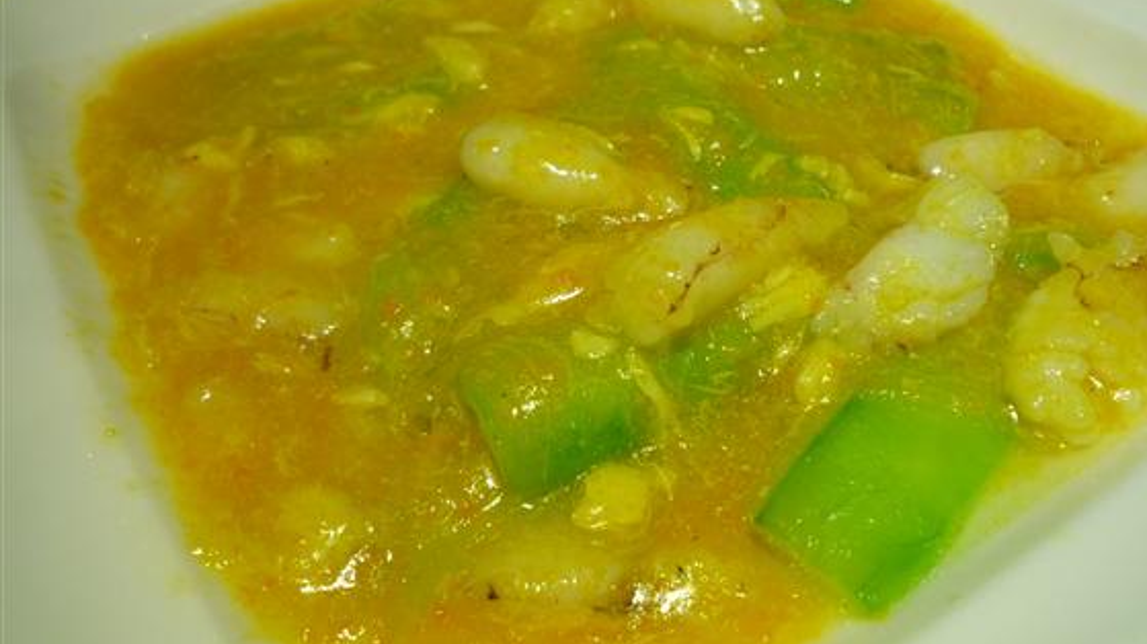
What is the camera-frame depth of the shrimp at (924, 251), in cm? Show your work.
Edges: (995, 193), (855, 345)
Physical size across the view: about 4.2 cm
Size in the image = sqrt((995 - 855)^2 + (345 - 193)^2) = 207 px
Focal length: about 950 px
Distance = focal length * physical size / size in the image = 950 * 4.2 / 207 = 19.3 cm
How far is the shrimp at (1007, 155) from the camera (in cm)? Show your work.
Edges: (920, 166), (1073, 153)
Physical size across the view: about 3.7 cm
Size in the image = sqrt((1073 - 920)^2 + (166 - 153)^2) = 154 px
Distance = focal length * physical size / size in the image = 950 * 3.7 / 154 = 22.8 cm
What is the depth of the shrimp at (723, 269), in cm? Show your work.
Edges: (620, 333), (833, 203)
Physical size across the view: about 5.1 cm
Size in the image = sqrt((833 - 620)^2 + (333 - 203)^2) = 250 px
Distance = focal length * physical size / size in the image = 950 * 5.1 / 250 = 19.4 cm
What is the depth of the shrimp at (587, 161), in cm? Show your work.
Edges: (459, 152), (685, 189)
Physical size across the view: about 5.2 cm
Size in the image = sqrt((685 - 459)^2 + (189 - 152)^2) = 229 px
Distance = focal length * physical size / size in the image = 950 * 5.2 / 229 = 21.6 cm
